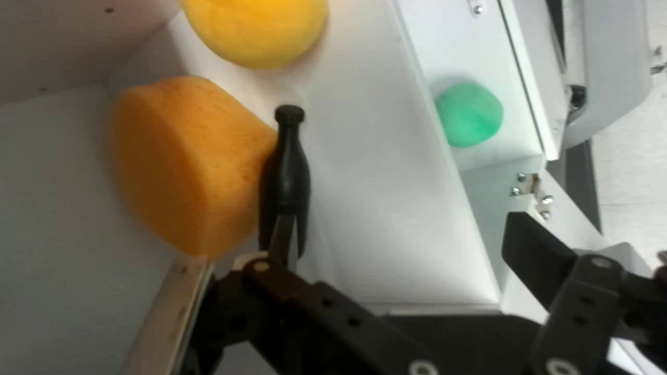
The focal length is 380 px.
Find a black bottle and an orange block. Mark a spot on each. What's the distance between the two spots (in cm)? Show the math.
Black bottle: pixel (286, 176), depth: about 22.9 cm
Orange block: pixel (197, 161), depth: about 21.5 cm
Gap across the image: about 4.9 cm
Depth gap = 22.9 - 21.5 = 1.4 cm
Straight-line distance = sqrt(gap across the image^2 + depth gap^2) = sqrt(4.9^2 + 1.4^2) = 5.1 cm
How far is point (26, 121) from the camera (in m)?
0.288
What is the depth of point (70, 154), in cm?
30.7
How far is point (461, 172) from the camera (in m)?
0.431
